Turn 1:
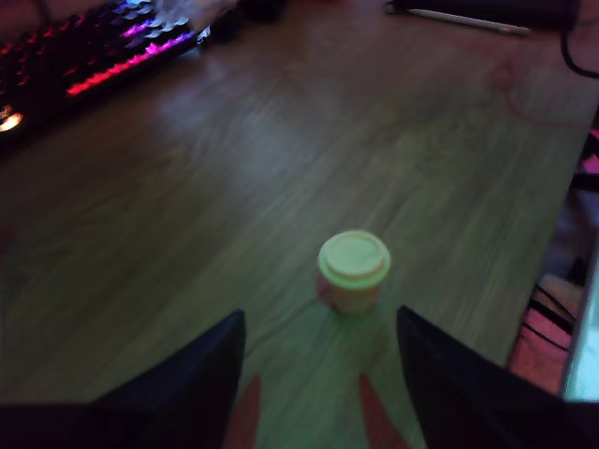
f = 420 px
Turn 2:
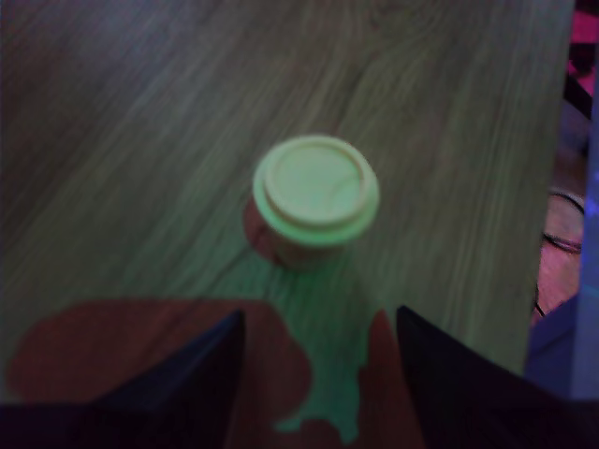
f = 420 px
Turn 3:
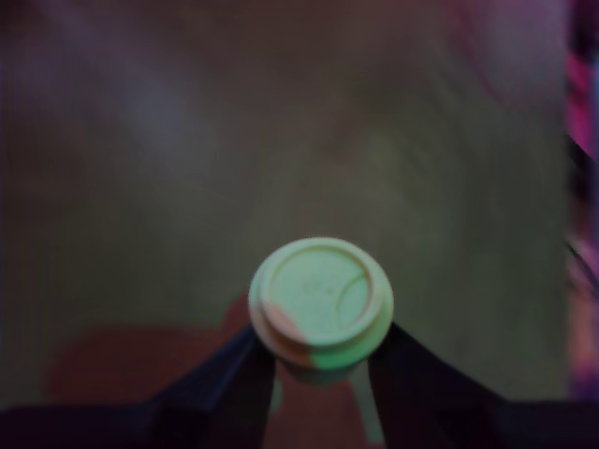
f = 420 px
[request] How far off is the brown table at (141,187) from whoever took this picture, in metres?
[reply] 0.244 m
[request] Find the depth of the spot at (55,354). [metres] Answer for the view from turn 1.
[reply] 0.233 m
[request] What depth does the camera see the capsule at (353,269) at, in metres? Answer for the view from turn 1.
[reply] 0.212 m
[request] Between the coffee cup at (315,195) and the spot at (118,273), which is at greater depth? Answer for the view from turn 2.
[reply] the spot at (118,273)
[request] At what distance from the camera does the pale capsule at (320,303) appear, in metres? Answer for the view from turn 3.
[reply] 0.089 m
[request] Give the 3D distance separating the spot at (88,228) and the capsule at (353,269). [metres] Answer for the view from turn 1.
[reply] 0.199 m
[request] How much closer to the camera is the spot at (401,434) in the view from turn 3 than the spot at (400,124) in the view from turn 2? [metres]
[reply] 0.097 m
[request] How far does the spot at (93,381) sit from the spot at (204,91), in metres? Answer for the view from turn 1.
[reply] 0.303 m
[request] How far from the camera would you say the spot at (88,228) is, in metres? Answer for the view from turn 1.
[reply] 0.301 m
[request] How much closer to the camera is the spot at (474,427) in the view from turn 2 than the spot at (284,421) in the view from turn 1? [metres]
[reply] 0.122 m
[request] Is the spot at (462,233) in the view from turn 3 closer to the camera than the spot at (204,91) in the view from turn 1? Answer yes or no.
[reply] yes
